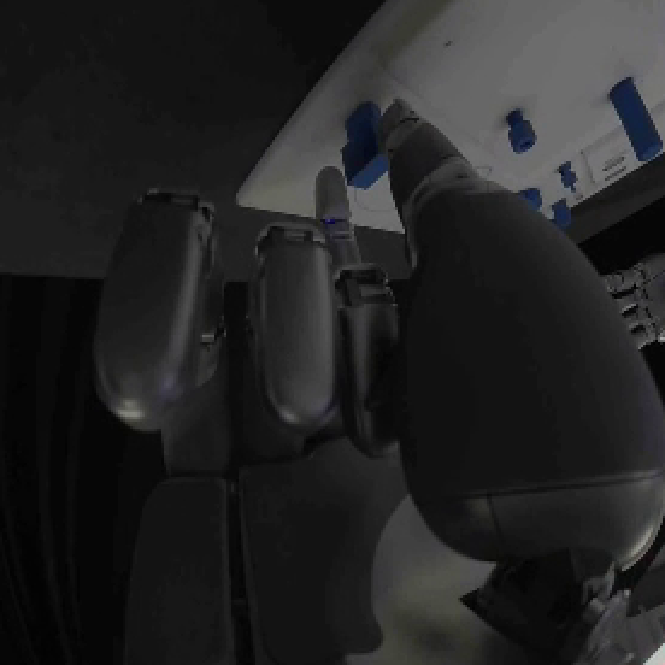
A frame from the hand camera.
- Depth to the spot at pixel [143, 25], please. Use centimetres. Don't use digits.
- Eight centimetres.
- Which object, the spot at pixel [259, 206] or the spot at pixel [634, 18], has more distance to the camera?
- The spot at pixel [259, 206].
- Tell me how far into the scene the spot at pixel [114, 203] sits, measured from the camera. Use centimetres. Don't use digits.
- Seventeen centimetres.
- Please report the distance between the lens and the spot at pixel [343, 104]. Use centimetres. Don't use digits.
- Thirteen centimetres.
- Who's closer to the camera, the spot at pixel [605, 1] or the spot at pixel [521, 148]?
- The spot at pixel [605, 1].
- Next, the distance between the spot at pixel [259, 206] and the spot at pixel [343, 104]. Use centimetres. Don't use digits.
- Eight centimetres.
